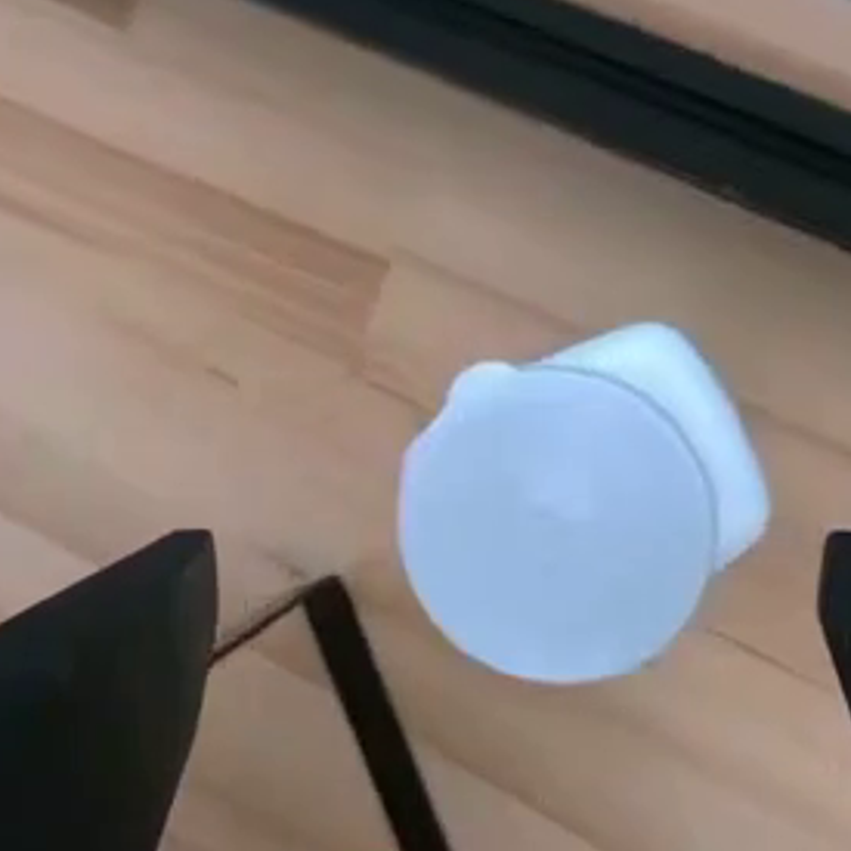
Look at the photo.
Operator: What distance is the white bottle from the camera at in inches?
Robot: 4.7 inches.
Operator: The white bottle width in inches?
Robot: 2.0 inches.
